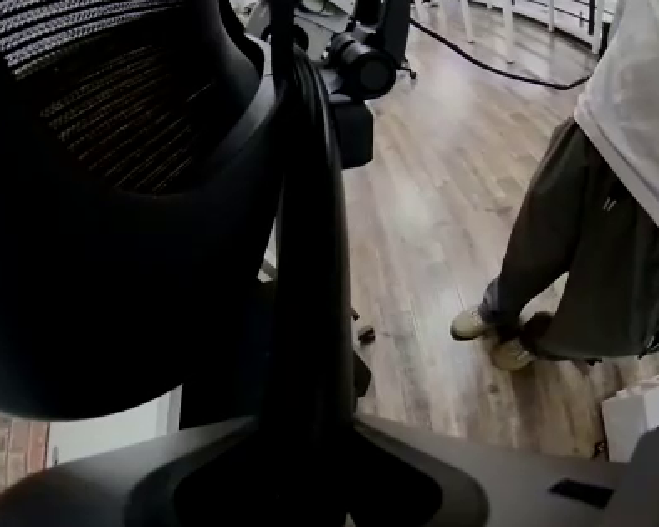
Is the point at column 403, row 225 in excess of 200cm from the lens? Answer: nope
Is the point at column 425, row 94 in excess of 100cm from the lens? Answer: yep
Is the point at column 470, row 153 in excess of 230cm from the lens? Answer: nope
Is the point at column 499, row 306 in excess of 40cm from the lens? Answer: yep
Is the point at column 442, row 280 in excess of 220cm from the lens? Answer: nope
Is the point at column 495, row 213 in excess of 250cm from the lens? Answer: nope
